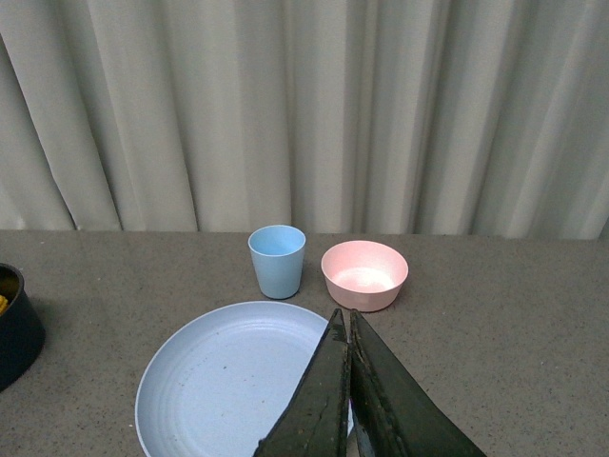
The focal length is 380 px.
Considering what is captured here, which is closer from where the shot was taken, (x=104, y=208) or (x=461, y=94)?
(x=461, y=94)

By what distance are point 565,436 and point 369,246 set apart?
1.044ft

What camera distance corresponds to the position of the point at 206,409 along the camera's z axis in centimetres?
38.2

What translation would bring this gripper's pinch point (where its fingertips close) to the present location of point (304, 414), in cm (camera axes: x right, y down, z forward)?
(-0.8, 0.9, -3.6)

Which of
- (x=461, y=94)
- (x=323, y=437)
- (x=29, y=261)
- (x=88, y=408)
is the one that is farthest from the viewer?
(x=29, y=261)

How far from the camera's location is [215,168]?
2.110 ft

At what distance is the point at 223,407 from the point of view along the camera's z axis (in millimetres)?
382

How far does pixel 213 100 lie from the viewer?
0.581 m

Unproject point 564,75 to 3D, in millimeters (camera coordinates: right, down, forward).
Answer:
(373, -226, 540)

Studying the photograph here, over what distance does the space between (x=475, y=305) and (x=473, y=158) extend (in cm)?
24.6

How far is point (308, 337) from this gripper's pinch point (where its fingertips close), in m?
0.371

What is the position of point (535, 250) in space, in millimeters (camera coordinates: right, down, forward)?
(392, 30, 641)

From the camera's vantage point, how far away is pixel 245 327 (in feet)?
1.556

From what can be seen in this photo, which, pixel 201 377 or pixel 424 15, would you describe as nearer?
pixel 201 377

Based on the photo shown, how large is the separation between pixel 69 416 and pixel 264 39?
515mm

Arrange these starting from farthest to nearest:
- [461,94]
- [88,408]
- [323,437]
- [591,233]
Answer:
[591,233] → [461,94] → [88,408] → [323,437]

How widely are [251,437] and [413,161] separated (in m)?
0.474

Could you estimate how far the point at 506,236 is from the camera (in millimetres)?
684

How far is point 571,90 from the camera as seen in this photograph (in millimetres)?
551

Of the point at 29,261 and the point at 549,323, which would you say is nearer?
the point at 549,323

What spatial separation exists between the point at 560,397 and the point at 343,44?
20.07 inches

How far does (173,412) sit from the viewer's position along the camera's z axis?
37.8 centimetres

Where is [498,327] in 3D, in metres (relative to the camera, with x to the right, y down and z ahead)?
(0.249, 0.122, 0.485)

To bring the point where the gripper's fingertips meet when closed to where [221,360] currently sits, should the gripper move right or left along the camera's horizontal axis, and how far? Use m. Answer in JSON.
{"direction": "left", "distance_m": 0.104}

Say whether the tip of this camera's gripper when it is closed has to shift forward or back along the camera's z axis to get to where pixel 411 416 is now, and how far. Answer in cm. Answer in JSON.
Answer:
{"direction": "back", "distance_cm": 3.6}

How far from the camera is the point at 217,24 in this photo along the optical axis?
516mm

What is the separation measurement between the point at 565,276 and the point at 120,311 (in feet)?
2.164
